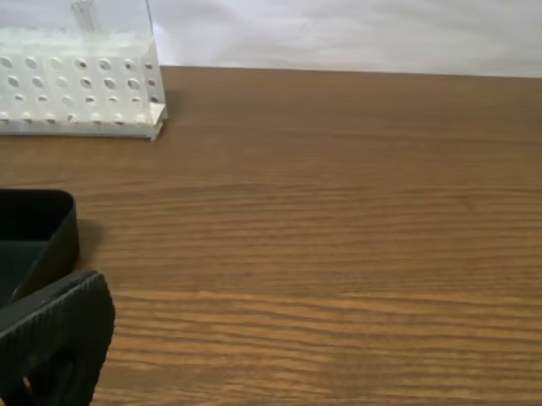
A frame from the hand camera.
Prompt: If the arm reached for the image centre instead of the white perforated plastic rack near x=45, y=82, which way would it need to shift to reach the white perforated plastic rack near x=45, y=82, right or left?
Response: left

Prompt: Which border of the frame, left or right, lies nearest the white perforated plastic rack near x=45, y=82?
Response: left

